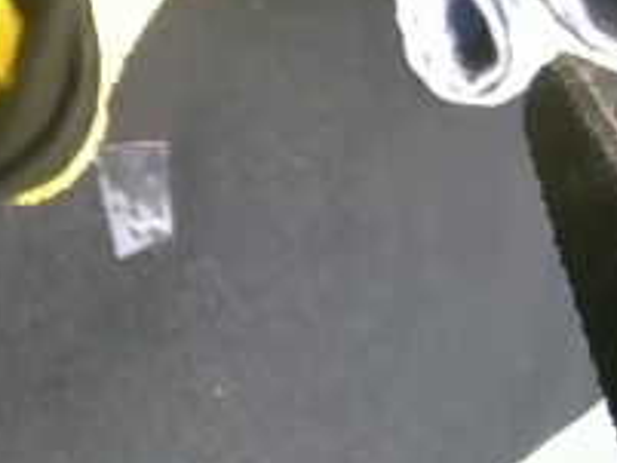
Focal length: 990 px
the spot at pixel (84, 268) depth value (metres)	0.20
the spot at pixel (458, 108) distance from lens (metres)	0.31
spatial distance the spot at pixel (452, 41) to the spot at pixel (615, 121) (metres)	0.16
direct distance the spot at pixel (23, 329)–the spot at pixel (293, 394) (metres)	0.10
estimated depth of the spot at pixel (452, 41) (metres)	0.28
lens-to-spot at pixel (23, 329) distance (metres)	0.19
